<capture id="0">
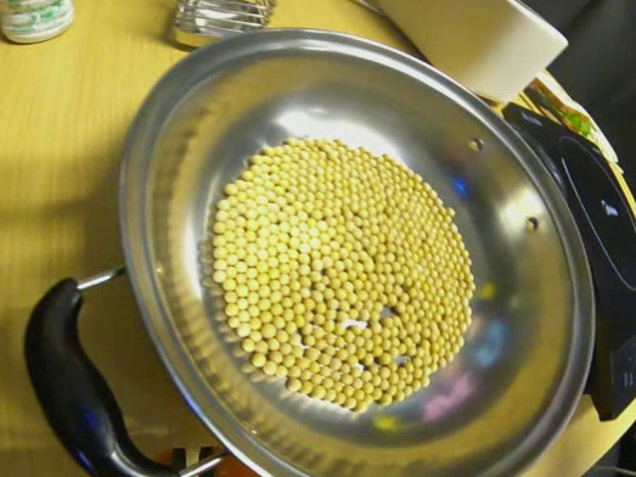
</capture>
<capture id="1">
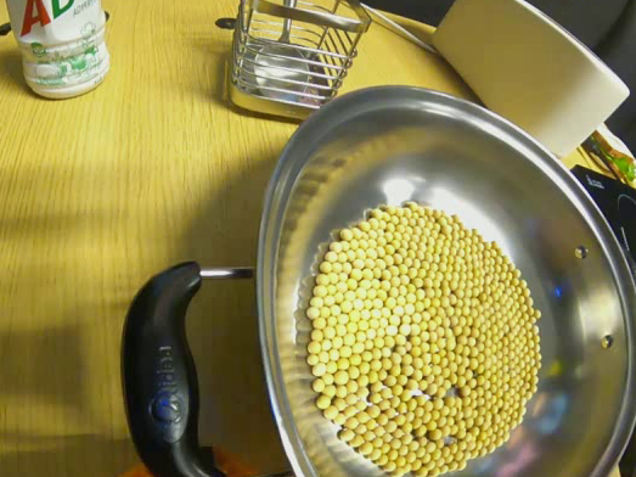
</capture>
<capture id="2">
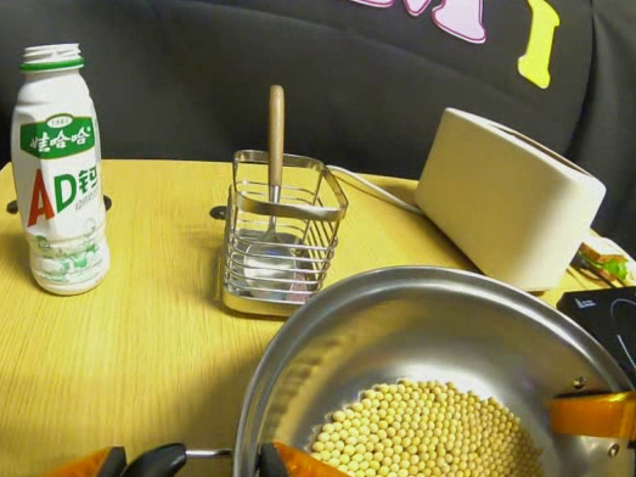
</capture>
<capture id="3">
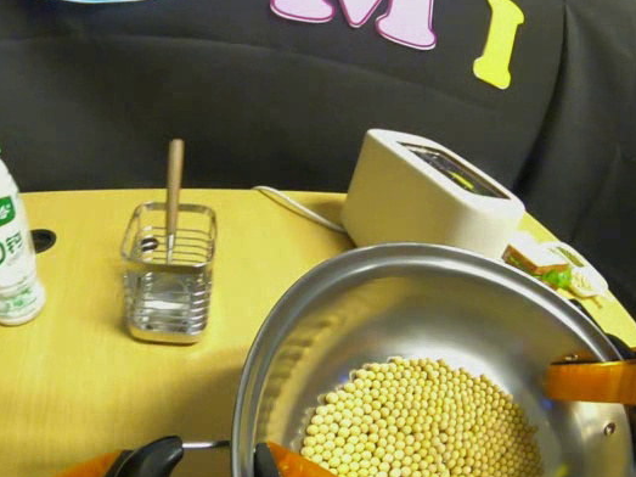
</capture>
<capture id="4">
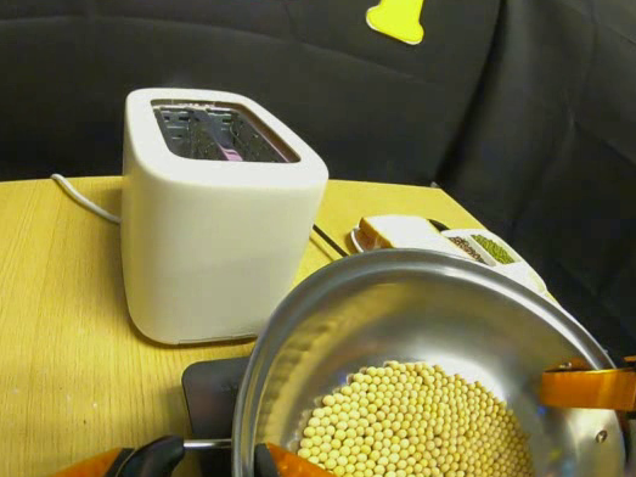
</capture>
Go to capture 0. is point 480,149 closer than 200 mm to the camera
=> Nope.
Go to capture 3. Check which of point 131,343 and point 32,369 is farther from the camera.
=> Point 131,343.
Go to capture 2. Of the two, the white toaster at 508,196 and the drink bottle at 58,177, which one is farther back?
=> The white toaster.
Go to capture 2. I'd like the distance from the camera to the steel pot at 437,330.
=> 243 mm.
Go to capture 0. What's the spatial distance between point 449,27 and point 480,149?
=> 233 mm.
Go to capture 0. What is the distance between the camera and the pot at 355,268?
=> 217 mm.
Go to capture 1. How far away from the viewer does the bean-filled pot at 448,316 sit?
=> 224 mm.
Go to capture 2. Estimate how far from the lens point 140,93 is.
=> 502 mm.
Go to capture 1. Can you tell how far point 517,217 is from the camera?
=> 271 mm.
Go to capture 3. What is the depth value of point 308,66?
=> 646 mm.
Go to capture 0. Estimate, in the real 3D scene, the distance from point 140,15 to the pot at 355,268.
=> 320 mm.
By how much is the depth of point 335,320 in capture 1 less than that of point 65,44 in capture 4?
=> 216 mm.
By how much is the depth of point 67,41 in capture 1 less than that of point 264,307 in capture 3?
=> 232 mm.
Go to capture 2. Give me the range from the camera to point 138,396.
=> 184 mm.
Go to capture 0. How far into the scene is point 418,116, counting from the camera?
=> 261 mm.
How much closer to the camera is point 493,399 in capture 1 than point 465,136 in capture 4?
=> 744 mm.
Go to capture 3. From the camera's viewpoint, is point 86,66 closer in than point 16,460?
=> Nope.
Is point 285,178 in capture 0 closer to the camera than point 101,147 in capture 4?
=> Yep.
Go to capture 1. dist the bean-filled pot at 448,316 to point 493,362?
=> 47 mm.
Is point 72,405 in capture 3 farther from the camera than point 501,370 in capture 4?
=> Nope.
